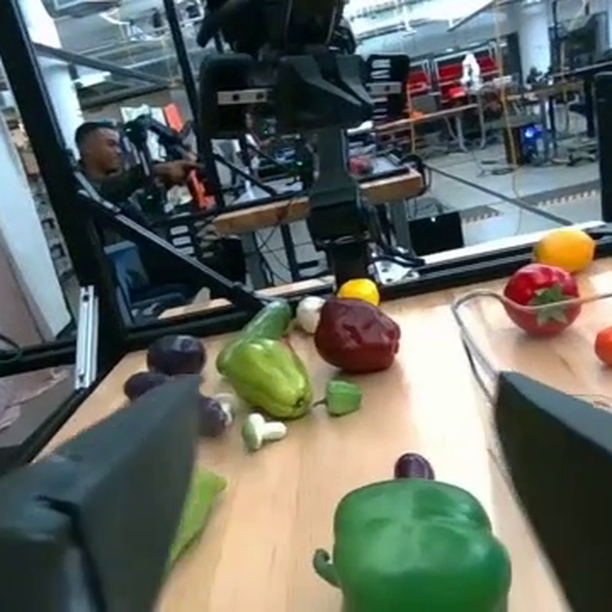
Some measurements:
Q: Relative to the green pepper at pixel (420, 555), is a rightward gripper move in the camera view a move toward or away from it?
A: Toward.
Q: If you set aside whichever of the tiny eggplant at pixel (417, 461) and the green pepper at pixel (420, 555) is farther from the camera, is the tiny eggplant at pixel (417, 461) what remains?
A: No.
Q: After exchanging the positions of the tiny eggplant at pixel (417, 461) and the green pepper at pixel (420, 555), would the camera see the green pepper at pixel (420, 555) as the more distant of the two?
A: Yes.
